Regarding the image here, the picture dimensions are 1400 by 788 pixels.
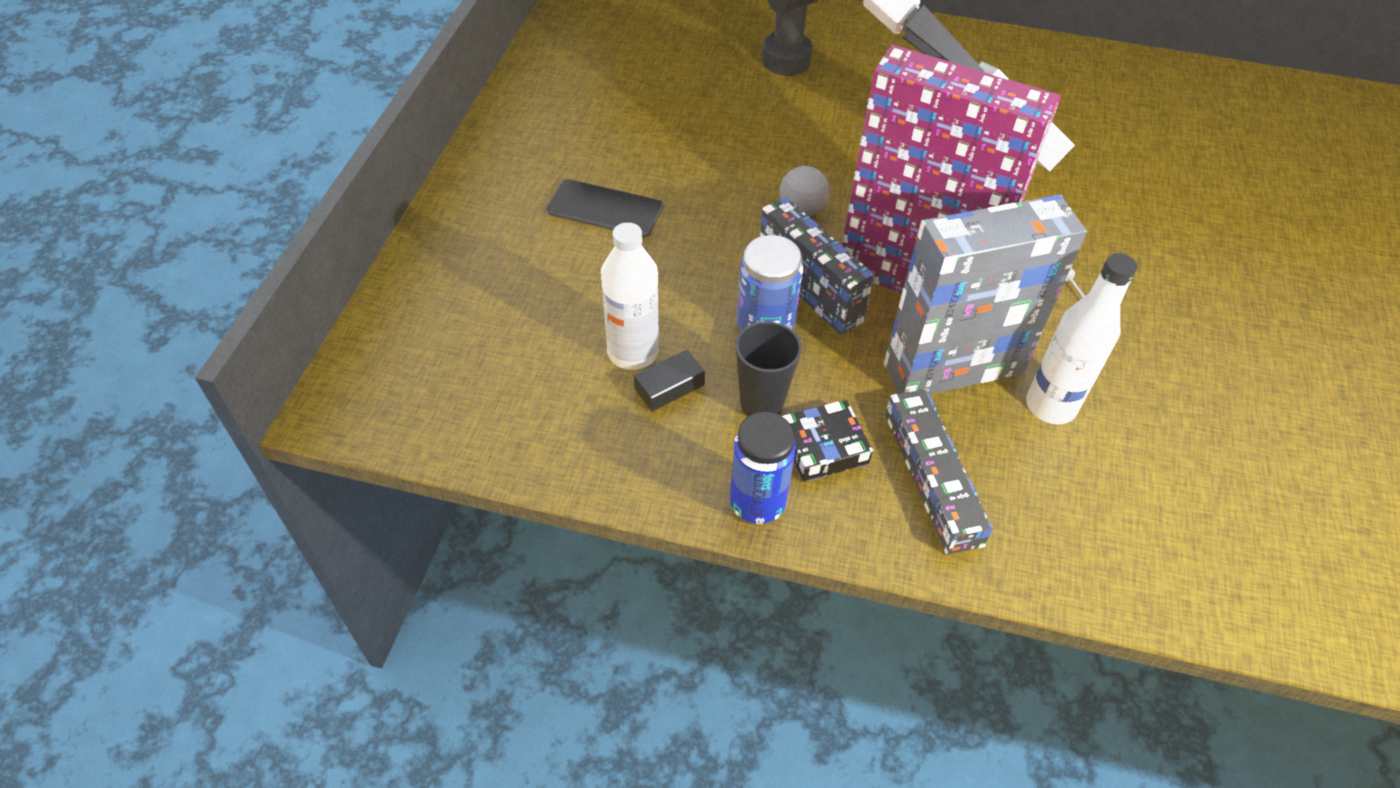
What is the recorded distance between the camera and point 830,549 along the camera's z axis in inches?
41.66

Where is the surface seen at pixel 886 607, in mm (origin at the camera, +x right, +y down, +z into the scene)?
(313, 359, 1692)

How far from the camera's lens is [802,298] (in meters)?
1.27

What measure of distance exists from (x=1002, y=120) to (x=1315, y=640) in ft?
2.00

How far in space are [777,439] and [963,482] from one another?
224 millimetres

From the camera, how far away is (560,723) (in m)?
1.56

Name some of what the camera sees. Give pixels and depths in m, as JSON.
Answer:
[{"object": "jar", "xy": [762, 467], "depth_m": 0.986}, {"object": "box", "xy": [828, 441], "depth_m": 1.107}]

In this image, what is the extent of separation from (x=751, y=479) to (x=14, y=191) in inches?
82.50

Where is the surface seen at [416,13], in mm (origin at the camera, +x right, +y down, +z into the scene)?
(-764, -1026, 2715)

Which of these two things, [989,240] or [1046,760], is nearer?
[989,240]

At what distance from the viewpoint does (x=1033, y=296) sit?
1087 millimetres

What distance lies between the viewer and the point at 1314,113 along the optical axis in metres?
1.53

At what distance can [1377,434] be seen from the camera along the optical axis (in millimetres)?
1165

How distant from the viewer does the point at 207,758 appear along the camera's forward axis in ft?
4.98

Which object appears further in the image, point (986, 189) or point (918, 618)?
point (918, 618)

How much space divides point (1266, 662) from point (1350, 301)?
0.56 metres

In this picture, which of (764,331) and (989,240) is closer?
(989,240)

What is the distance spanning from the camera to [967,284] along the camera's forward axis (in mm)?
1037
